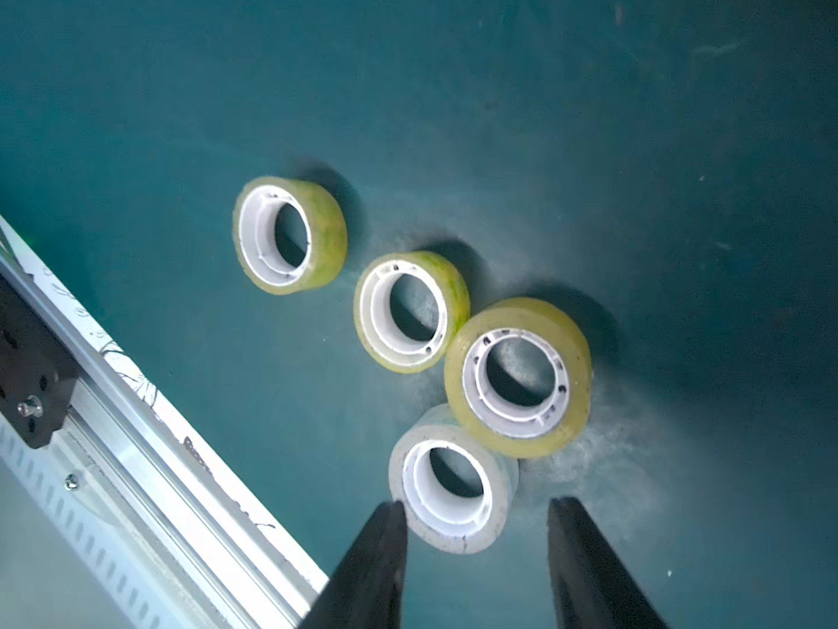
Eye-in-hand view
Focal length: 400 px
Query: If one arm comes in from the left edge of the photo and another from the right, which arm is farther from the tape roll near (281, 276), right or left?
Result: right
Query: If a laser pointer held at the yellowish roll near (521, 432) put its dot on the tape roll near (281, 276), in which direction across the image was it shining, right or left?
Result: left
